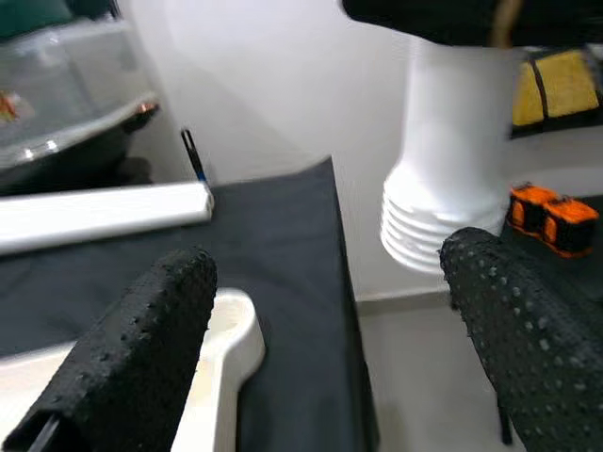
Q1. what depth is the point at (x=197, y=252) at
A1. about 9 centimetres

Q2. How far off is the point at (x=296, y=335) from whoever took this picture?
A2. about 25 centimetres

Q3. The point at (x=507, y=280): more than 10 centimetres from the lens or not?
A3. no

Q4. What's the z-distance of the point at (x=555, y=201) from the camera?
A4. about 76 centimetres

